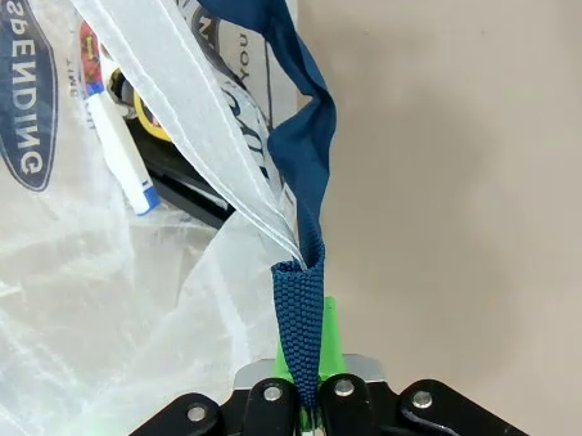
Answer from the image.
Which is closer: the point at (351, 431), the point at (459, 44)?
point at (351, 431)
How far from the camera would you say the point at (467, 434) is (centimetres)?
8.3
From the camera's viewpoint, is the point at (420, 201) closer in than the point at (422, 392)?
no
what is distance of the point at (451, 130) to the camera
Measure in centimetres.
33.6
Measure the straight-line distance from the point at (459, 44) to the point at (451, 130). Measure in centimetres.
6.8
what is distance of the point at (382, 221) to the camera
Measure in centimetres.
36.0
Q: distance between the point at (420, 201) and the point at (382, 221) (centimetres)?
3.5
